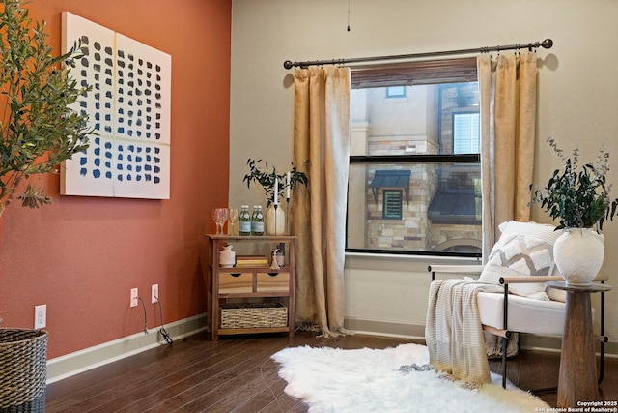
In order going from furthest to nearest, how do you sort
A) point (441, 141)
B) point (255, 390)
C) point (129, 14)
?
1. point (441, 141)
2. point (129, 14)
3. point (255, 390)

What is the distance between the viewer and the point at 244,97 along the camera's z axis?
485cm

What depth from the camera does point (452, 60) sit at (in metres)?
4.23

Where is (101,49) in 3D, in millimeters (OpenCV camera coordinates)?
(-1222, -923, 3404)

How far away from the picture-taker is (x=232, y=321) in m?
4.20

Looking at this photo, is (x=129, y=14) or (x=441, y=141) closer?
(x=129, y=14)

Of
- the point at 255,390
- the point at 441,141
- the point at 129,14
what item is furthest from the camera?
the point at 441,141

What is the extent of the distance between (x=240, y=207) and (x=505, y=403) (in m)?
2.72

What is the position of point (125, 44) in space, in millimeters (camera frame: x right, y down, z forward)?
(-1145, -1004, 3592)

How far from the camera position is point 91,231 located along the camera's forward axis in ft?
11.1

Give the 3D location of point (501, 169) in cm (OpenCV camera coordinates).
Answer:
(134, -25, 401)

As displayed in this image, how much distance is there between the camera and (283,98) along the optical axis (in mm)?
4730

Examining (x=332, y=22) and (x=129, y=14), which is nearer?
(x=129, y=14)

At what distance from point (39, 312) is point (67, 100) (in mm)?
1200

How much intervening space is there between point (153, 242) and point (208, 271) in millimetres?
725

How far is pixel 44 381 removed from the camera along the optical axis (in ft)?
8.24

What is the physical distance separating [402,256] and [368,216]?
458 mm

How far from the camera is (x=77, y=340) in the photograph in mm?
3311

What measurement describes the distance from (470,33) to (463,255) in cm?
163

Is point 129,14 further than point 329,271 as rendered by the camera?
No

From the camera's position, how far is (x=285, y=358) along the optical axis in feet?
12.0

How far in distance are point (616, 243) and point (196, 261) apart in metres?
2.99

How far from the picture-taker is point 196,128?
173 inches
